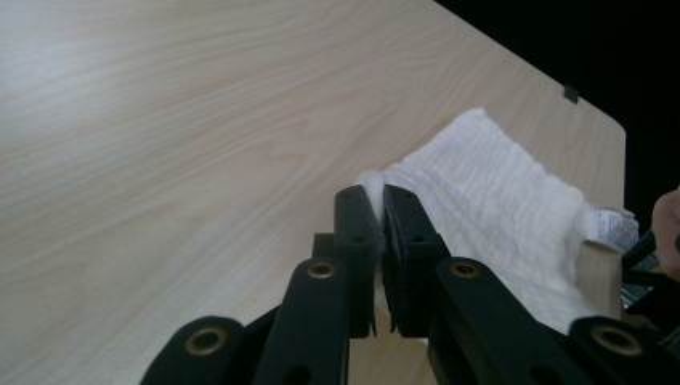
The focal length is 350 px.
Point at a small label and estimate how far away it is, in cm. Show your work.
Position in the image: (613, 231)
Edges: (608, 246), (618, 213)
Size in pixels = √((618 - 608)² + (246 - 213)²) = 34 px
Real size ≈ 3.0 cm
Depth = focal length · real size / size in pixels = 350 · 3.0 / 34 = 30.9 cm
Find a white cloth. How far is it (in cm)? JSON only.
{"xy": [509, 214], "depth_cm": 26.8}
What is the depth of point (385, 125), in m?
0.289
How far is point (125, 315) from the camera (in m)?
0.145
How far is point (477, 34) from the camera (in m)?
0.507
